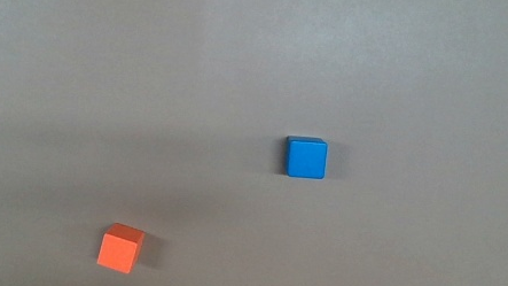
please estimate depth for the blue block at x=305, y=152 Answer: About 23.3 inches.
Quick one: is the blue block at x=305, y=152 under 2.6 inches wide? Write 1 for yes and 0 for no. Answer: 1
